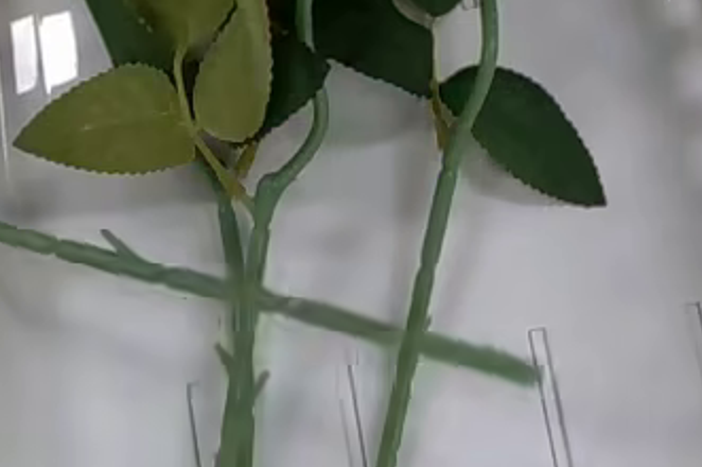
> the broad serrated leaf at (134,117) how wide
(Unit: mm) Leave out the unit.
24
> Roughly how long would you say the broad serrated leaf at (134,117) is? (Unit: mm) Leave out the unit.
37
